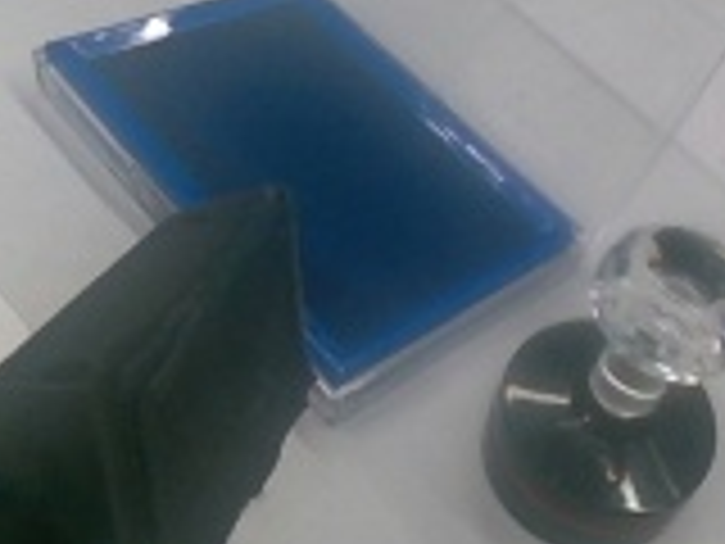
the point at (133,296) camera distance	0.080 meters
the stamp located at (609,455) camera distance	0.215 meters
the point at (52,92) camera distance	0.295 meters
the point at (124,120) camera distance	0.279 meters
